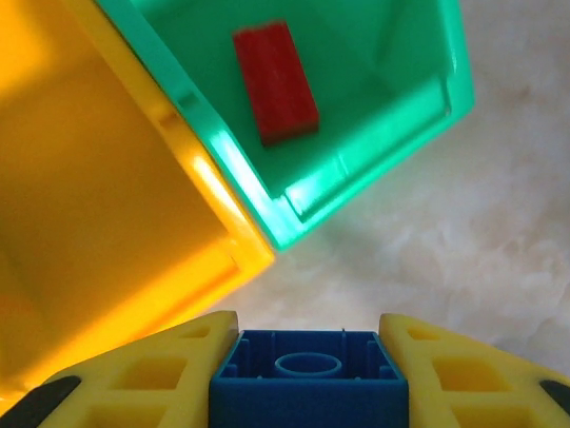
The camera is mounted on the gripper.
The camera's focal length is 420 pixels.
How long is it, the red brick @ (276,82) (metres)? 0.065 metres
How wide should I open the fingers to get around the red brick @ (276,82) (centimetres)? 3.1 centimetres
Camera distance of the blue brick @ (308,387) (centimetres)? 6.7 centimetres
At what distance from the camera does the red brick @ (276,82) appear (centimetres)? 21.6 centimetres
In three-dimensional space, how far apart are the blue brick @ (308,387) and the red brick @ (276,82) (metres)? 0.173 metres
